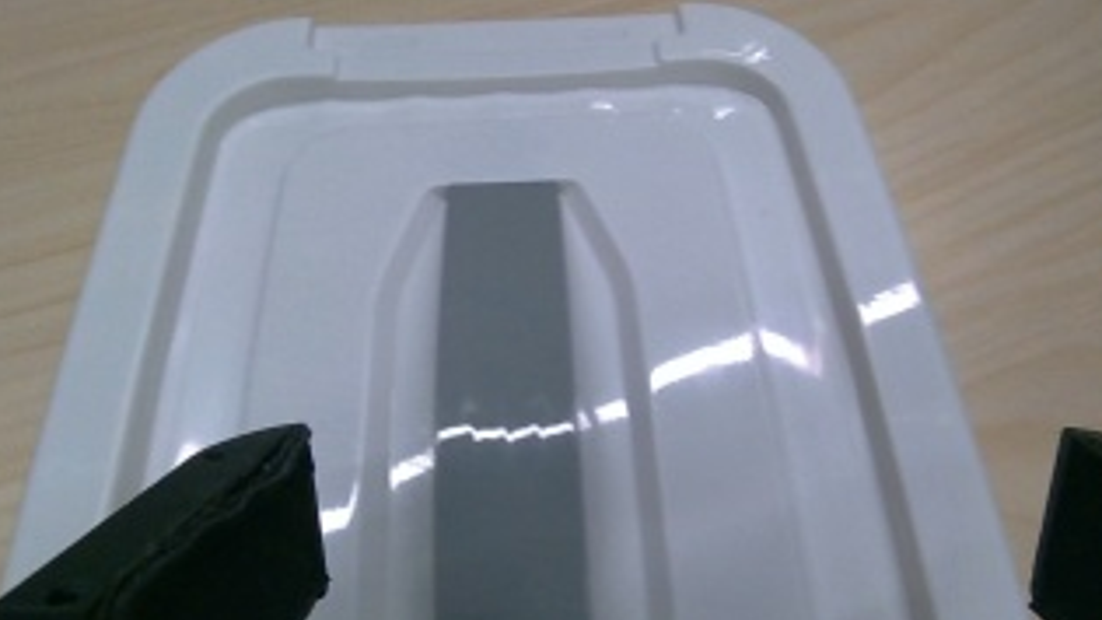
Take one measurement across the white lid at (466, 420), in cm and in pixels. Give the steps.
Real size ≈ 17.6 cm
Endpoints: (47, 420), (967, 420)
Size in pixels = 967 − 47 = 920 px
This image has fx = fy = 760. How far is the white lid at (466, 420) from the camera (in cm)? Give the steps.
Distance = focal length × real size / size in pixels = 760 × 17.6 / 920 = 14.5 cm
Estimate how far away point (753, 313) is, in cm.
16.3
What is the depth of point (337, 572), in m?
0.141
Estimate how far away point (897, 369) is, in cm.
15.2
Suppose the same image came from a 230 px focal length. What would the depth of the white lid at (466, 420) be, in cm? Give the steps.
Distance = focal length × real size / size in pixels = 230 × 17.6 / 920 = 4.4 cm
